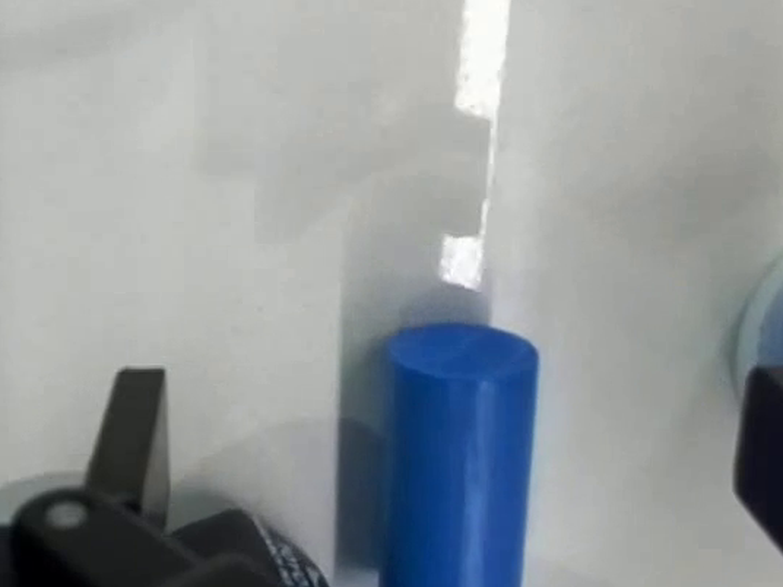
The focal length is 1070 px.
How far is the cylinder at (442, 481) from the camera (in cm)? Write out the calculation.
Physical size ≈ 3.1 cm
Opposite edges: (383, 480), (529, 484)
Apparent size = sqrt((529 - 383)^2 + (484 - 480)^2) = 146 px
Distance = focal length * physical size / apparent size = 1070 * 3.1 / 146 = 22.7 cm
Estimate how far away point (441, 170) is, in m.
0.224
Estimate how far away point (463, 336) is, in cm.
23.3
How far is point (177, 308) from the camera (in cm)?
22.5
